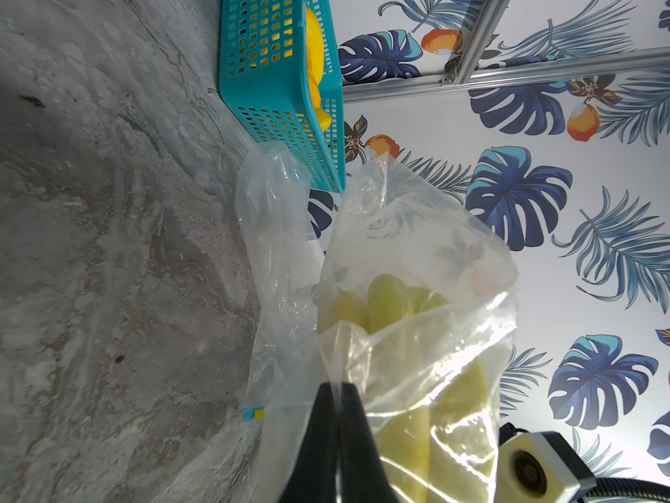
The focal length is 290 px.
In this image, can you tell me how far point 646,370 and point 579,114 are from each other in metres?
0.55

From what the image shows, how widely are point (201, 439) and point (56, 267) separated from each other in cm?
19.1

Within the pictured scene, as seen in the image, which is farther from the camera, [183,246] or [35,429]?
[183,246]

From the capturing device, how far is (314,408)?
0.274 feet

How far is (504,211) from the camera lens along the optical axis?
0.68 metres

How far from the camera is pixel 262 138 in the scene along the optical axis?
381 mm

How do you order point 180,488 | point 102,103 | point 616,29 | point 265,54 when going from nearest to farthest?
point 102,103 < point 180,488 < point 265,54 < point 616,29

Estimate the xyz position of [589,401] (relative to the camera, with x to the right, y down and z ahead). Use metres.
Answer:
(0.564, 0.308, 0.646)

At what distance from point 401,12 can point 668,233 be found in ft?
2.39

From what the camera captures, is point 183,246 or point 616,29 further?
point 616,29

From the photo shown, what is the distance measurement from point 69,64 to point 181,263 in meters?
0.14

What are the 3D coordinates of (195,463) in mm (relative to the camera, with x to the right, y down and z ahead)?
(-118, 168, 258)

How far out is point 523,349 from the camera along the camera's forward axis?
67.3 cm

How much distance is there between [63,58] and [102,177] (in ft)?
0.19

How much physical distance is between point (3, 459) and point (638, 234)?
0.96 meters

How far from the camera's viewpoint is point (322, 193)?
76.9cm

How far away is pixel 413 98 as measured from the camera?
73.4 cm

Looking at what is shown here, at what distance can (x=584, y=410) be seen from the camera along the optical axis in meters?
0.65

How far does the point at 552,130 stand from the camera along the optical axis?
2.185 feet

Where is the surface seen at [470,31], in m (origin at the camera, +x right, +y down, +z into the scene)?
(0.279, -0.422, 0.564)

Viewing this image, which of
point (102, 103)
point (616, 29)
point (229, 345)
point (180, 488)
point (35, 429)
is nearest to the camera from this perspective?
point (35, 429)

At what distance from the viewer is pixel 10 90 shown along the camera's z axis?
128 mm

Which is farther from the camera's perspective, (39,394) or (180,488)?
(180,488)
